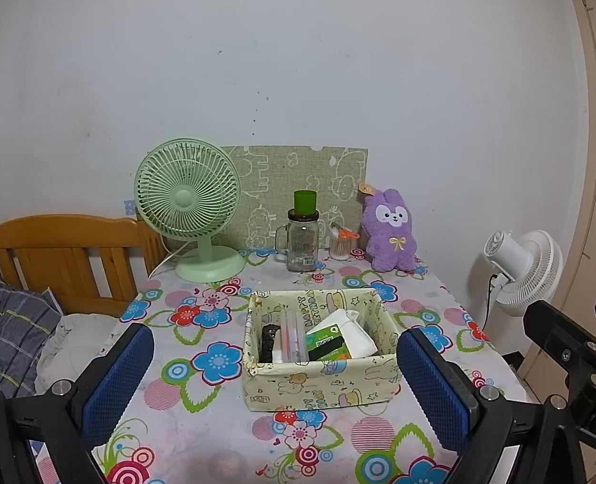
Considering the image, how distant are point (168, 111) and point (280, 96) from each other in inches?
11.72

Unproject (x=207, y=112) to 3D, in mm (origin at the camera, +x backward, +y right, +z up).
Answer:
(-680, -229, 336)

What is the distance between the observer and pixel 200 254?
690 mm

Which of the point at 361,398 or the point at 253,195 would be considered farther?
the point at 253,195

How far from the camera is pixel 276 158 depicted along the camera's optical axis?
0.74 m

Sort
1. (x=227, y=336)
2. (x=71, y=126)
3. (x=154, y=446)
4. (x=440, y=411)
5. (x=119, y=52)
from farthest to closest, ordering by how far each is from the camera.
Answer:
1. (x=71, y=126)
2. (x=119, y=52)
3. (x=227, y=336)
4. (x=154, y=446)
5. (x=440, y=411)

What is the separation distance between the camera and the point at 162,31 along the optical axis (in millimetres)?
568

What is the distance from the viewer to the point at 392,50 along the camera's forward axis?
2.119 feet

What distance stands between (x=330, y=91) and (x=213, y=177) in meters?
0.39

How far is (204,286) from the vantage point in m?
0.63

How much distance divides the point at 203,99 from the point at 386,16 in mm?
555

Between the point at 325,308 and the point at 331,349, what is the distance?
9.8 cm

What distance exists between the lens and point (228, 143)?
0.72 m

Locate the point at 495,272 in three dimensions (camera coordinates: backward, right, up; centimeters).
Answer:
(-78.4, 63.9, -9.8)

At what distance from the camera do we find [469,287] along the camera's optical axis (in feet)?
3.14

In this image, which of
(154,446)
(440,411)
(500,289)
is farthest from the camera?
(500,289)

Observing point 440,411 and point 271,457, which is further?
point 271,457

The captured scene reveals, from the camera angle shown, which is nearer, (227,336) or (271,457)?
(271,457)

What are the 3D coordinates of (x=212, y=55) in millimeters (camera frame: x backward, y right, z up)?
(-619, -211, 480)

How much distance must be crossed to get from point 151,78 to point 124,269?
574mm

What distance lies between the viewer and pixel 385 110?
2.340ft

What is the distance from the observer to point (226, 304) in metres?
0.57

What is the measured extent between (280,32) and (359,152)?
38.8cm
